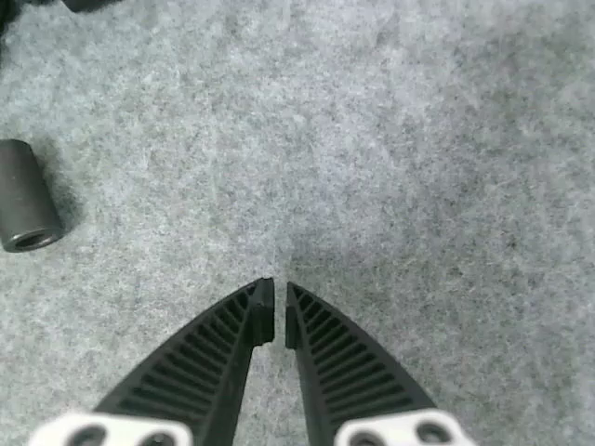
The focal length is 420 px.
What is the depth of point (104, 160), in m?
0.146
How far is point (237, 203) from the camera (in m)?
0.142
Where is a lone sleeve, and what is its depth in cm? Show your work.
Location: (28, 209)
Endpoints: (32, 149), (32, 249)
Apparent span = 249 - 149 = 100 px
Actual span: about 3.5 cm
Distance from the camera = focal length * actual span / apparent span = 420 * 3.5 / 100 = 14.7 cm
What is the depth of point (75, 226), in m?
0.144
